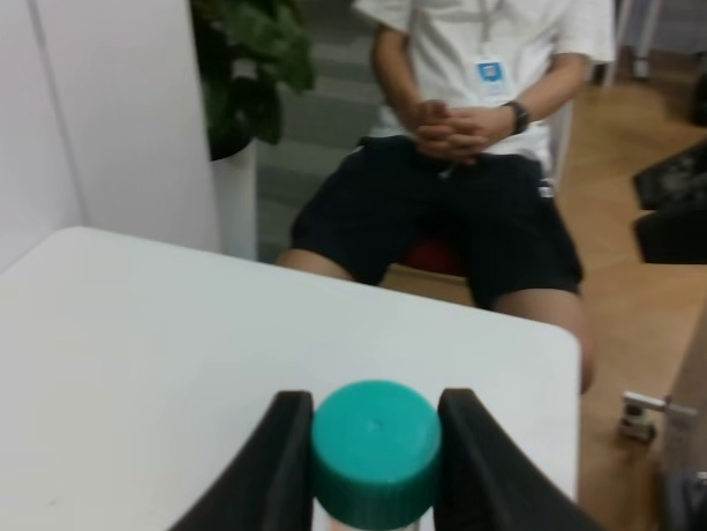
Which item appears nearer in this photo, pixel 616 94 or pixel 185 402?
pixel 185 402

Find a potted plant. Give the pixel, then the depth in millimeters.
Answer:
(253, 58), 1243 millimeters

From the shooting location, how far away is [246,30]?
3.857 feet

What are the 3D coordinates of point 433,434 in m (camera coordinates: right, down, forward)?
(0.012, 0.026, 0.106)

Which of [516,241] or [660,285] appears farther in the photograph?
[660,285]

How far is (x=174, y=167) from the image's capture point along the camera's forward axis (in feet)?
3.154

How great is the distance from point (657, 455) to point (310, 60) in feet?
3.410

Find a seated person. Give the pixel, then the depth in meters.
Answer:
[466,162], 1.104 meters

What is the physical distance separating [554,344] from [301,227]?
567mm

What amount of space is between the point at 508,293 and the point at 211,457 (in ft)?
1.938

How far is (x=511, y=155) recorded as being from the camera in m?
1.143

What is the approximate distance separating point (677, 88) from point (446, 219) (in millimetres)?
2527

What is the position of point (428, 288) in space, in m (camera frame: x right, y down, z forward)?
(0.135, 0.041, 1.257)

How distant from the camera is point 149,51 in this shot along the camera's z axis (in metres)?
0.843

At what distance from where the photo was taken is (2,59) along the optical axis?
2.106 feet

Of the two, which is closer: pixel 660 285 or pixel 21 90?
pixel 21 90

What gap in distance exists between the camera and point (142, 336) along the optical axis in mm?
640

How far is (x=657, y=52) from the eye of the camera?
11.344 feet

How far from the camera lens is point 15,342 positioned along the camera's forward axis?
2.073 ft
